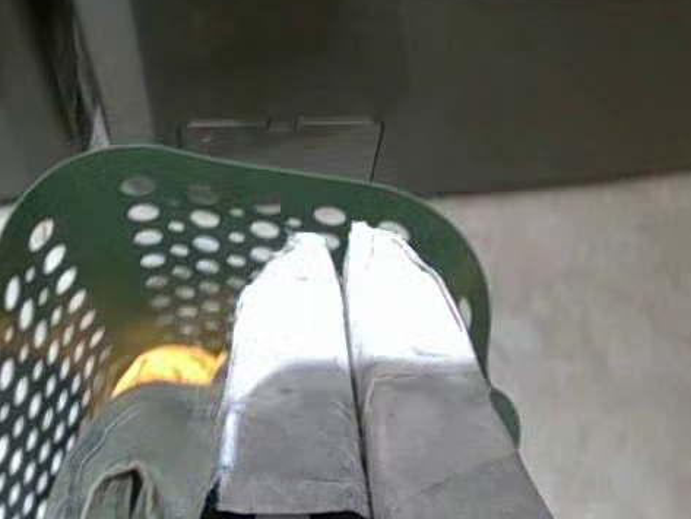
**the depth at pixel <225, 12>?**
63.9 centimetres.

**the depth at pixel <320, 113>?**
76.2 centimetres.

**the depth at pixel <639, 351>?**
87.0 centimetres.

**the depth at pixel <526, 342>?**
86.7 centimetres.

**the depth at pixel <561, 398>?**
84.7 centimetres.

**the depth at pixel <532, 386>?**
84.9 centimetres.

